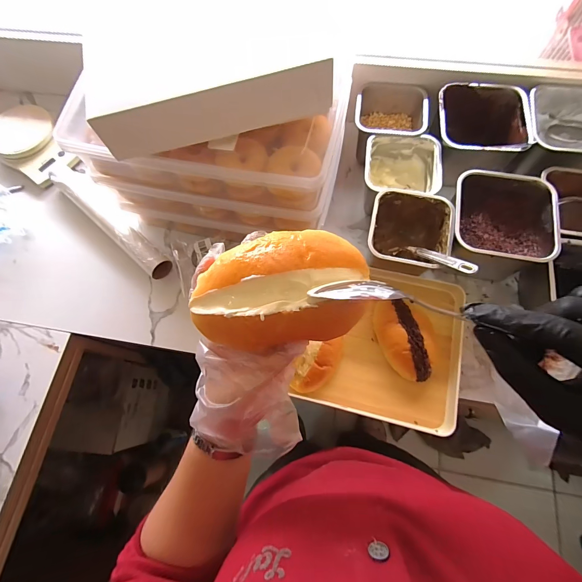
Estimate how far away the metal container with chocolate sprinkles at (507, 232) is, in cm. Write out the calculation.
Edge pixels: (494, 171), (494, 281)
Physical size ≈ 17.6 cm
Size in pixels = 281 − 171 = 110 px
Focal length ≈ 310 px
Distance from the camera = focal length × physical size / size in pixels = 310 × 17.6 / 110 = 49.6 cm
